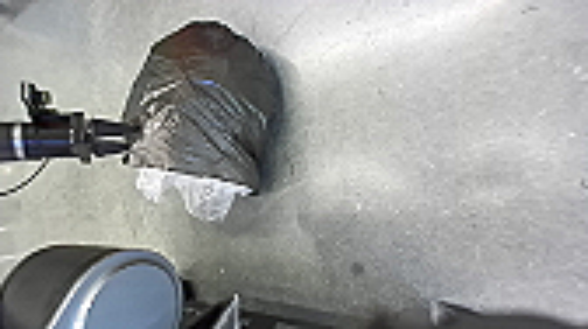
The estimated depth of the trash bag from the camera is fifty-one centimetres.
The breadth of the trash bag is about twenty-three centimetres.
